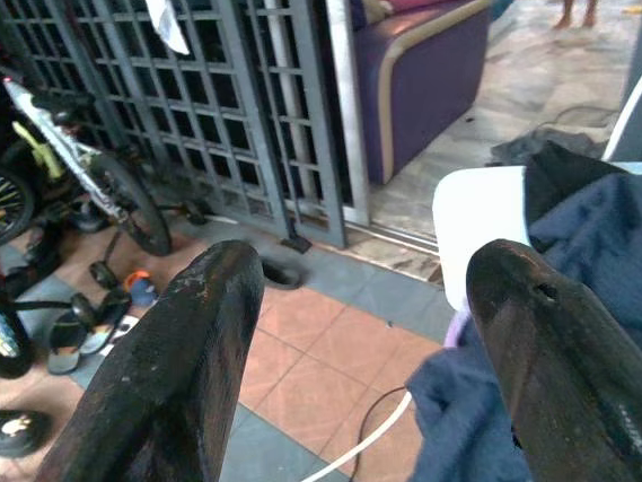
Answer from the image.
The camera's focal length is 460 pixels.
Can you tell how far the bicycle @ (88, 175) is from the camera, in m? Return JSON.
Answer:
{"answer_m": 1.388}
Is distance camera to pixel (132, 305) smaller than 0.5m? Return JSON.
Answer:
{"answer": false}
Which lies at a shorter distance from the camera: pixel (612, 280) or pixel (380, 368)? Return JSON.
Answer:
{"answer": "pixel (612, 280)"}
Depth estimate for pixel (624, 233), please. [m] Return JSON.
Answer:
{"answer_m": 0.263}
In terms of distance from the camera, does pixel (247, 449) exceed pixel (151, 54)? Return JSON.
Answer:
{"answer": false}
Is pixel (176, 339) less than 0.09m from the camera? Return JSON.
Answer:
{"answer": true}
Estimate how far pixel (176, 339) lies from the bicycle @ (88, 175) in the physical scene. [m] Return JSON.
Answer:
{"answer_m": 1.501}
